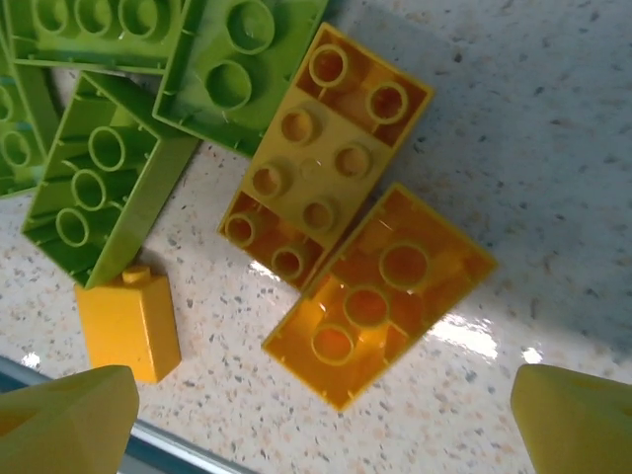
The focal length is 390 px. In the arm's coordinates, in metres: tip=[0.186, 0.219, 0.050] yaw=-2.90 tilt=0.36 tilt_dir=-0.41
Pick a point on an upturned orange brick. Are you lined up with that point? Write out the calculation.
Upturned orange brick: at (380, 297)
Where the gripper would land: (342, 344)
Offset right in the image: about 0.010 m
Offset up in the image: about 0.015 m
Image right, in the arm's axes = (cos(yaw), sin(yaw)) = (cos(-2.90), sin(-2.90)) = (-0.971, -0.239)
Image up, in the arm's axes = (-sin(yaw), cos(yaw)) = (0.239, -0.971)
Move = offset right * image right + offset up * image up = 0.010 * (-0.971, -0.239) + 0.015 * (0.239, -0.971) = (-0.006, -0.017) m
Goal = tip + move = (0.186, 0.219) + (-0.006, -0.017) = (0.180, 0.202) m
Length of the move = sqrt((-0.006)^2 + (-0.017)^2) = 0.018 m
Lined up (within 0.02 m)? 0.018 < 0.02, so yes
